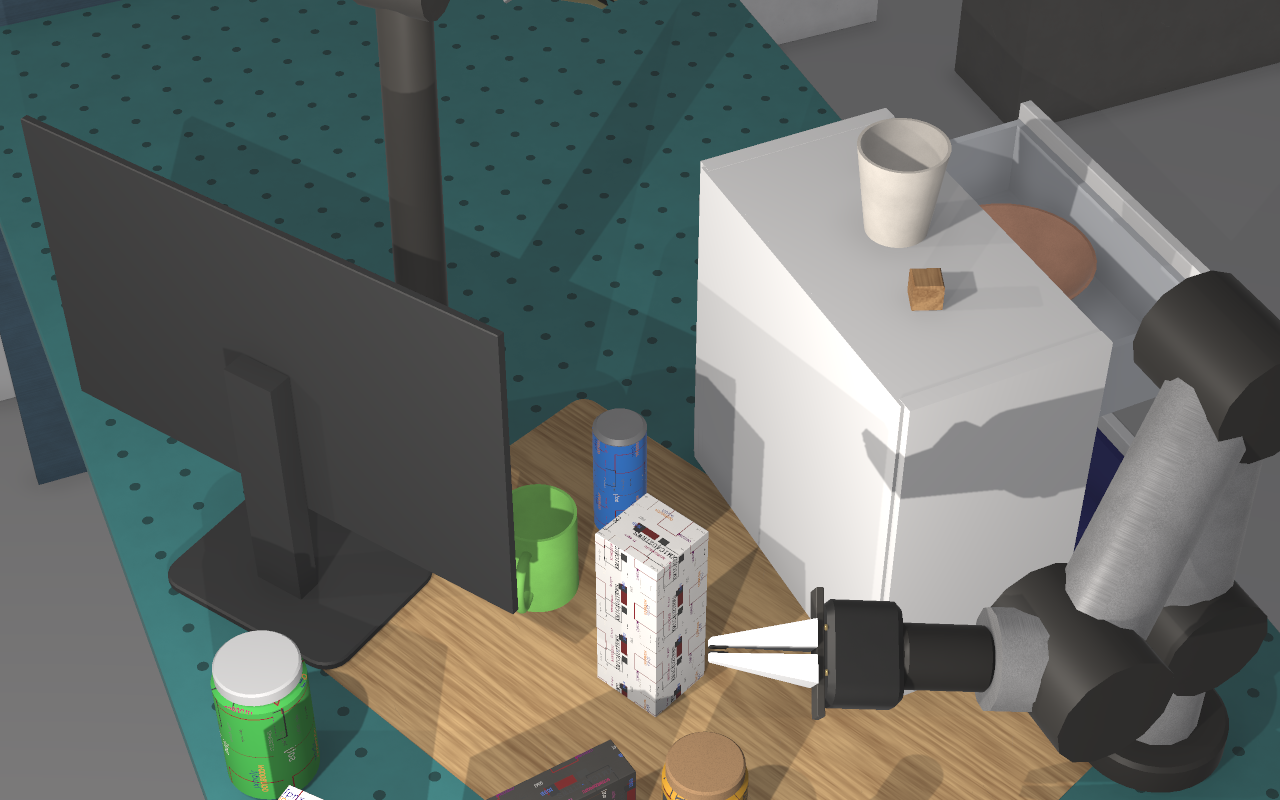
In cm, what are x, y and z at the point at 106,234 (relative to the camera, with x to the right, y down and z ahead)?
(-48.4, -15.0, 204.0)

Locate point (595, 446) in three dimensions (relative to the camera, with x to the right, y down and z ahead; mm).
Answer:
(-43, 45, 2170)

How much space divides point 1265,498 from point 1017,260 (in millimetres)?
1590

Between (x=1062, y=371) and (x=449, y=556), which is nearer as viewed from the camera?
(x=1062, y=371)

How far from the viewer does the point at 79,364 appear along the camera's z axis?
2.206 meters

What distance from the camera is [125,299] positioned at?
2.086 m

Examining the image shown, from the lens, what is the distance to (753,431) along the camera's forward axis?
215.3 cm

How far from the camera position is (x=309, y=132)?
9.021 ft

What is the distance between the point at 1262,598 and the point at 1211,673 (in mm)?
1407

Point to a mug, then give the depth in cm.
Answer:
(545,547), 210.8 cm

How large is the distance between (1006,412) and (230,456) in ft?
2.438

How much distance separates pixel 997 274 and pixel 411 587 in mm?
645

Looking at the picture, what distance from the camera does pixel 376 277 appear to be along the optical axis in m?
1.846

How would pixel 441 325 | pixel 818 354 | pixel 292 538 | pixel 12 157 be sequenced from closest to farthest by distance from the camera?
pixel 441 325 → pixel 818 354 → pixel 292 538 → pixel 12 157

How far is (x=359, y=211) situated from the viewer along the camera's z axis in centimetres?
263.3

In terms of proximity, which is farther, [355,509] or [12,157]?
[12,157]

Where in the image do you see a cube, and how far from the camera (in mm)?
(926,289), 1908 mm

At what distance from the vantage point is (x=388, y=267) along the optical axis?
2557mm

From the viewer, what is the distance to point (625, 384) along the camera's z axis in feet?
7.908
